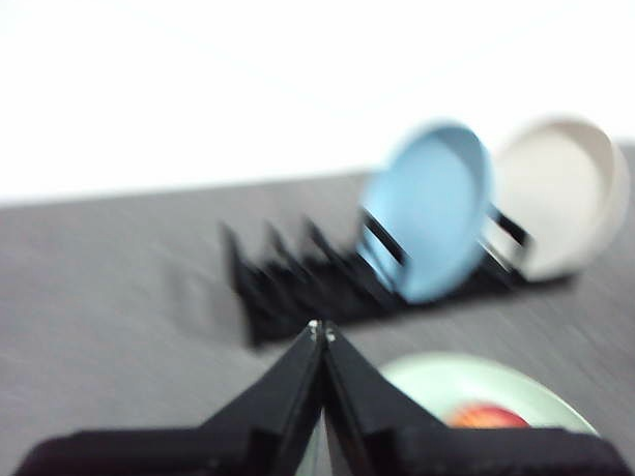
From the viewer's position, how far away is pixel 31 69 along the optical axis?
2.179 feet

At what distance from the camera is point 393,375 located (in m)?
0.414

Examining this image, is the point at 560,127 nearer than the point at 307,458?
No

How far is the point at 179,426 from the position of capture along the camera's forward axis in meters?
0.391

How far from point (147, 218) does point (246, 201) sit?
14.9cm

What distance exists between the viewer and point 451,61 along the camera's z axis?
2.767ft

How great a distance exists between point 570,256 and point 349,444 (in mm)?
514

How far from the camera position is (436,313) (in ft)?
1.727

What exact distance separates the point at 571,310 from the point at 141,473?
0.568 m

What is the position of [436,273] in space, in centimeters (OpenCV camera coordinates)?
(12.4, 3.7, 49.0)

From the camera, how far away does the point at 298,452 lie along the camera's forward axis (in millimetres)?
92

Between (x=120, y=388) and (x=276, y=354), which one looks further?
(x=276, y=354)

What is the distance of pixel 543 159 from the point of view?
0.607m

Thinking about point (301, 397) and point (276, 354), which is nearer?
point (301, 397)

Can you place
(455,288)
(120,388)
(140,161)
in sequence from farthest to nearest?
(140,161) > (455,288) > (120,388)

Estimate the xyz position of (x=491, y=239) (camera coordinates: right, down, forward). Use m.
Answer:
(0.221, 0.002, 0.596)

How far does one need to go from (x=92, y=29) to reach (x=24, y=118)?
16.4 centimetres

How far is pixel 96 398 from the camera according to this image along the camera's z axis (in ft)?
1.357

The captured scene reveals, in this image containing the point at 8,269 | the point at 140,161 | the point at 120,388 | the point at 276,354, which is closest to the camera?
the point at 120,388

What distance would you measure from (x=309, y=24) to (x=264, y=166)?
241 mm

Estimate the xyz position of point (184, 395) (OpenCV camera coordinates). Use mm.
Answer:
(-118, 141, 420)

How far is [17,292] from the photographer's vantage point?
0.543 metres

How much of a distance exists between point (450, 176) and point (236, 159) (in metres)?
0.414
